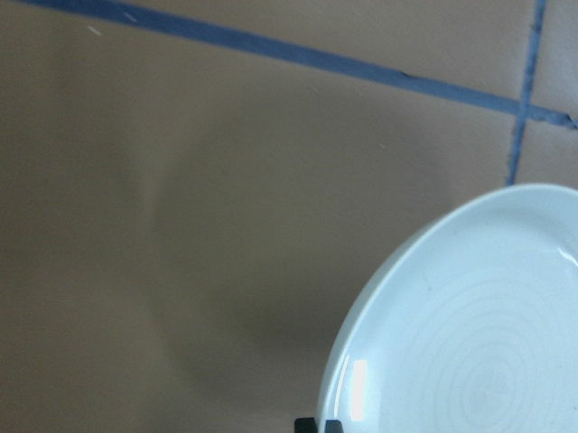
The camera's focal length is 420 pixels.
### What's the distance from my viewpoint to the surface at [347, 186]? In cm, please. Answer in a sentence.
From where the picture was taken, the surface at [347, 186] is about 24 centimetres away.

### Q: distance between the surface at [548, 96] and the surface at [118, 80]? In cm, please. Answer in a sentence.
The actual distance between the surface at [548, 96] and the surface at [118, 80] is close to 28 centimetres.

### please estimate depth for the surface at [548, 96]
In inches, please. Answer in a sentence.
The distance from the camera to the surface at [548, 96] is 12 inches.

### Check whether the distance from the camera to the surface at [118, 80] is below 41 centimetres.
Yep.

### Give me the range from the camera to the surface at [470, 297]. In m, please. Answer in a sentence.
The camera sees the surface at [470, 297] at a depth of 0.18 metres.

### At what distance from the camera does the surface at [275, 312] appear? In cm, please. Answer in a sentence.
In this image, the depth of the surface at [275, 312] is roughly 23 centimetres.

